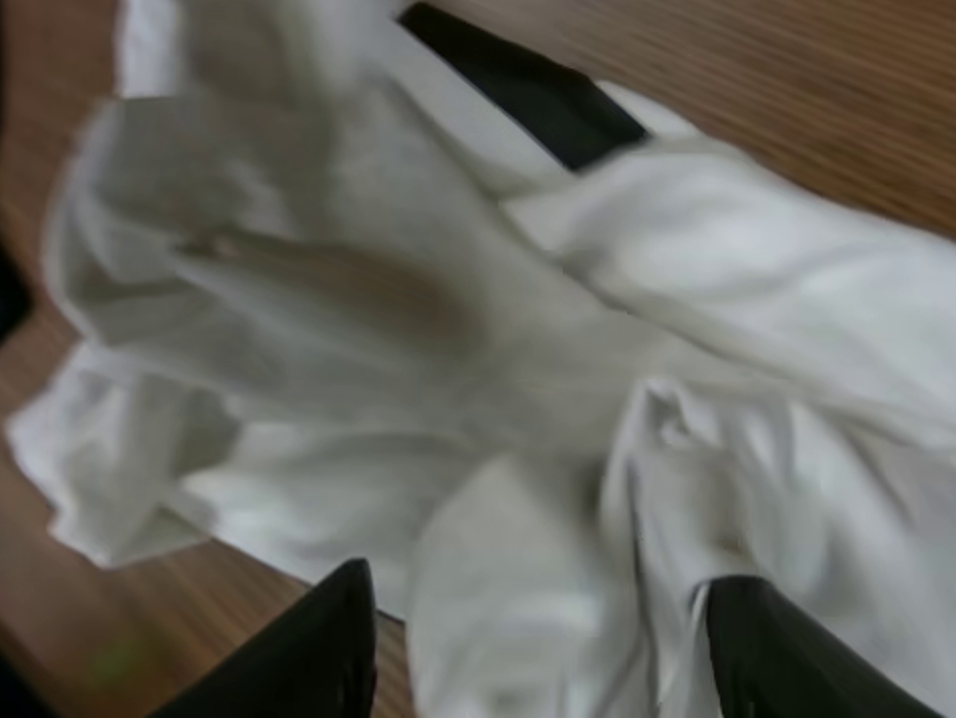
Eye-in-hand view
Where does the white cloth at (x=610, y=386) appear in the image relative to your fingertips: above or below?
Above.

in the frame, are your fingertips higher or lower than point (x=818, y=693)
Higher.

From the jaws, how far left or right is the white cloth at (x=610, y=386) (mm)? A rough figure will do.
Right by 14 millimeters.

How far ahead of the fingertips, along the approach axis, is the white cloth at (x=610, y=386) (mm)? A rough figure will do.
Approximately 87 millimeters.

